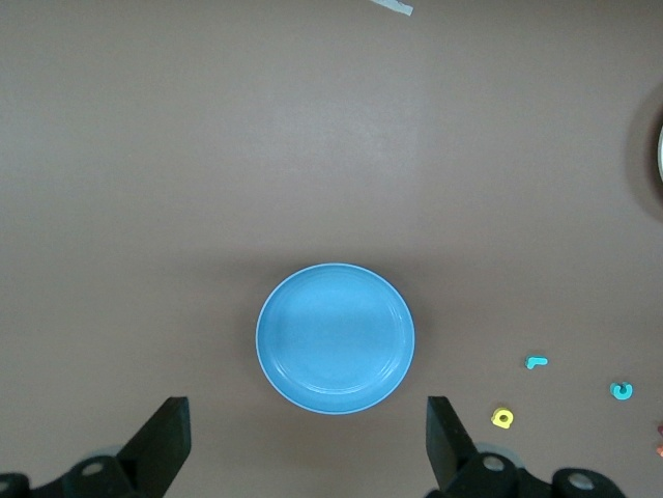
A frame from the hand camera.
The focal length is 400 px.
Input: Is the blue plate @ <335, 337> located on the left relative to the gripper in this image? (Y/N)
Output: N
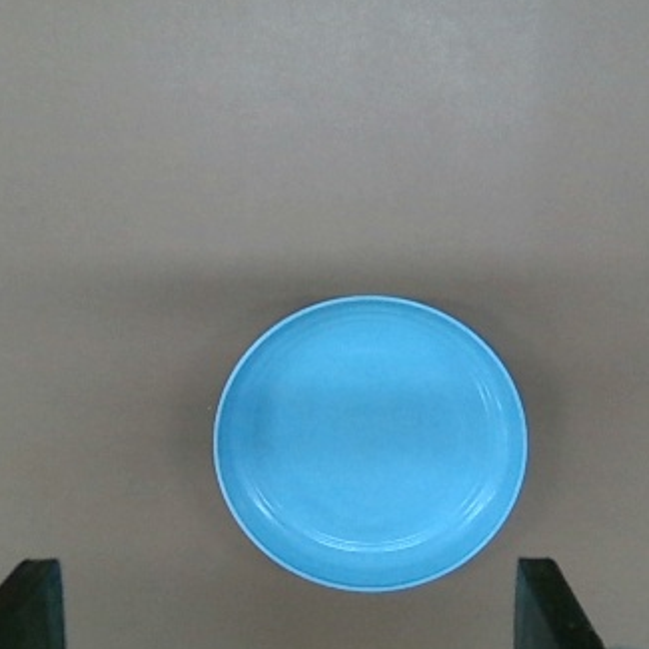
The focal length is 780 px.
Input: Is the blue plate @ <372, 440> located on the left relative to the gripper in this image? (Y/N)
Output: N
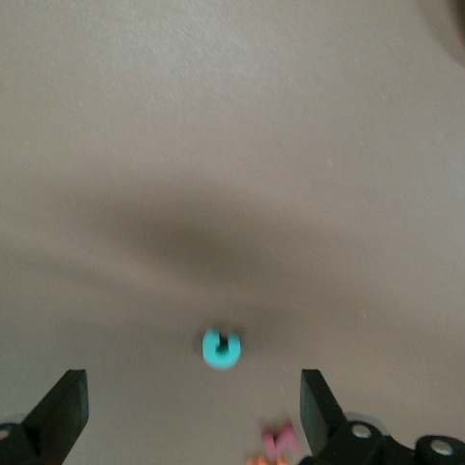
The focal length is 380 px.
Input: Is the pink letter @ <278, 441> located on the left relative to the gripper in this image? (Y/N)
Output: N
